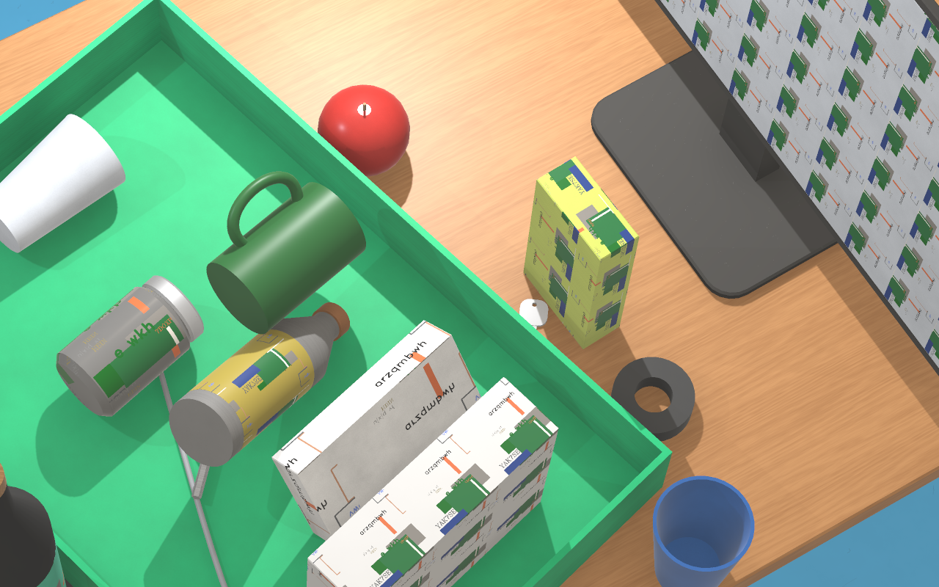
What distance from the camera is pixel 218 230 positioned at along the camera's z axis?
7.892 feet

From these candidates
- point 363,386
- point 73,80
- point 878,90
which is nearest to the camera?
point 878,90

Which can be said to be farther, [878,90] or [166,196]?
[166,196]

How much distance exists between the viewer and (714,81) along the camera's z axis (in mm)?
2483

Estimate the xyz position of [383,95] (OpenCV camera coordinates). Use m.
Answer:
(-0.073, -0.168, 2.397)

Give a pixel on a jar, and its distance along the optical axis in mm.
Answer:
[129, 345], 2279 mm

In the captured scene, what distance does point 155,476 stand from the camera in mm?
2306

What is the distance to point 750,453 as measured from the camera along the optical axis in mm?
2342

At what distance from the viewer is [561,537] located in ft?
7.54

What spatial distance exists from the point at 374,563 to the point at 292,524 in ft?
0.65

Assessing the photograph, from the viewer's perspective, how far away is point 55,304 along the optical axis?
7.771 feet

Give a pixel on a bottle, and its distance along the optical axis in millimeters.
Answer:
(255, 386), 2237 millimeters

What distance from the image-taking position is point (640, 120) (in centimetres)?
246.2

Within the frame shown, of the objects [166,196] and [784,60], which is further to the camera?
[166,196]

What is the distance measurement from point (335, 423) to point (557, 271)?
23.2 cm

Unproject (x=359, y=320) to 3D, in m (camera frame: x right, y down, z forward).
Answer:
(-0.092, 0.022, 2.375)

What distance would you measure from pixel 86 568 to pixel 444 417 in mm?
315

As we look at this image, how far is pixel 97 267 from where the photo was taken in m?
2.38

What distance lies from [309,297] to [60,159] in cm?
23.6
